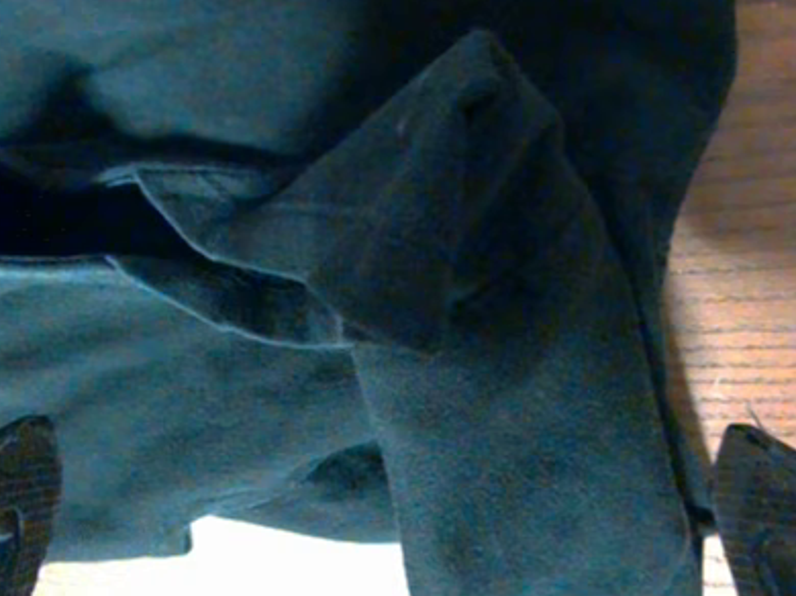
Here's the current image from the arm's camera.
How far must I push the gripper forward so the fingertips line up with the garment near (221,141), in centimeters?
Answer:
7.0 centimeters.
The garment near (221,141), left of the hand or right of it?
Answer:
Left.
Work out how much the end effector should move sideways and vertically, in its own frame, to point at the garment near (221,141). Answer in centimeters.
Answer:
Left: 3.7 centimeters, up: 2.8 centimeters.
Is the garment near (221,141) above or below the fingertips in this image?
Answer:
Above.
